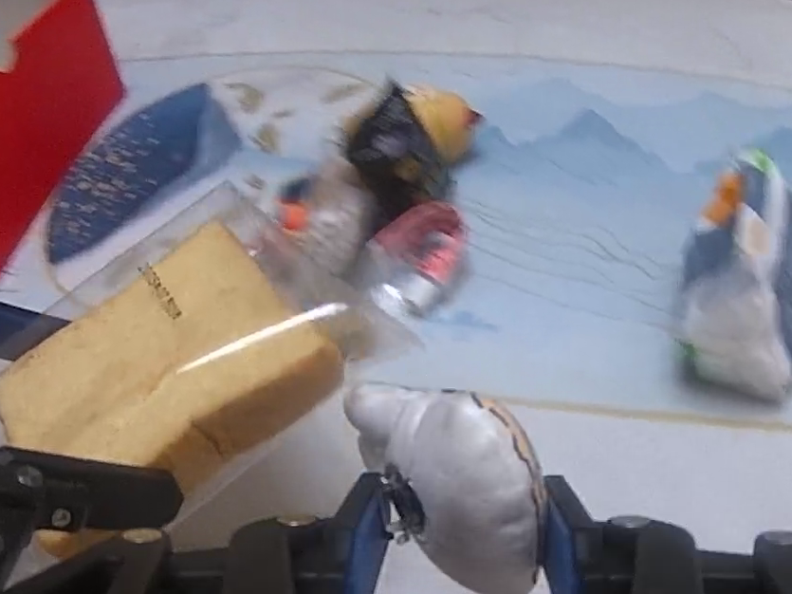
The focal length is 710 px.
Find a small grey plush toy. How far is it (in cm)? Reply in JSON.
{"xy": [472, 485], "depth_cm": 12.2}
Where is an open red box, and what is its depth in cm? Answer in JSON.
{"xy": [8, 134], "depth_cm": 36.2}
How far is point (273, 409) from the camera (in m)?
0.190
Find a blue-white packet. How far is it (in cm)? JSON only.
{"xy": [757, 267], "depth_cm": 25.6}
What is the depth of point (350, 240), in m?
0.312
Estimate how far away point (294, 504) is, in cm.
27.6
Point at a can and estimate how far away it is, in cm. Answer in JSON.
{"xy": [425, 257], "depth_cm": 33.7}
